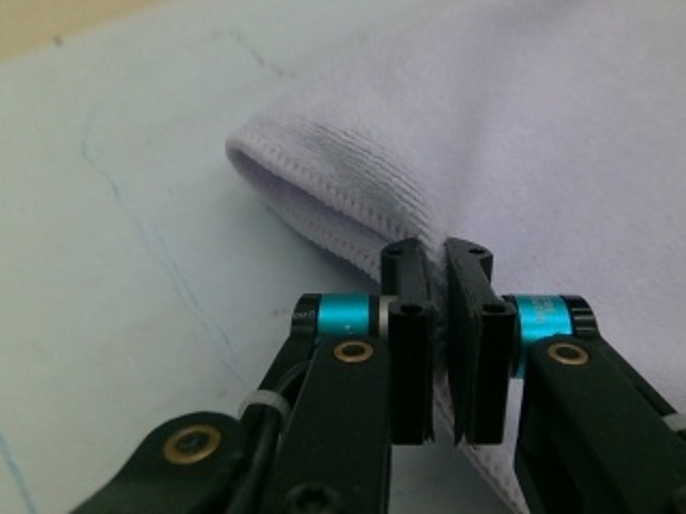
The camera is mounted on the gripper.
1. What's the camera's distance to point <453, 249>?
9.9 cm
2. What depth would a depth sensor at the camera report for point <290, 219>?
13.2 cm
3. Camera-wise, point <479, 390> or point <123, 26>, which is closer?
point <479, 390>
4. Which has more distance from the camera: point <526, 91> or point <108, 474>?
point <526, 91>
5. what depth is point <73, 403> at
12.4 cm
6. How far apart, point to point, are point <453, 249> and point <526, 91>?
10.7 cm
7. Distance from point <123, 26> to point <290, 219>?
12.3 cm
